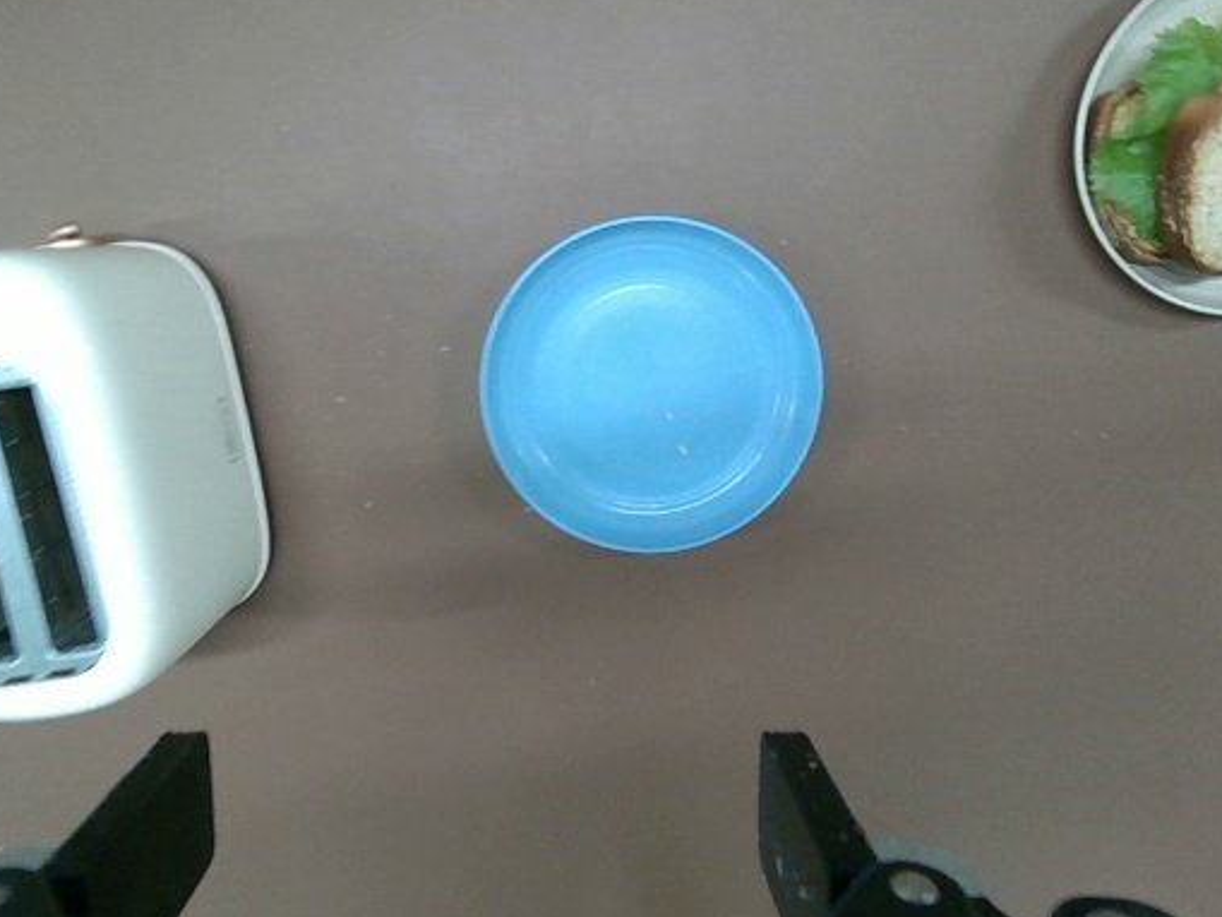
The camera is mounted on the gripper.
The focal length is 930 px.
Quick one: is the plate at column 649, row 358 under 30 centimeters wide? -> yep
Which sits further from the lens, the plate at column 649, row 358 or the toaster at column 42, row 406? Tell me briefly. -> The plate is further away.
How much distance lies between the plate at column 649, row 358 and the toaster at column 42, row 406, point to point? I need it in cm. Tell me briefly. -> I'd say 32.0 centimeters.
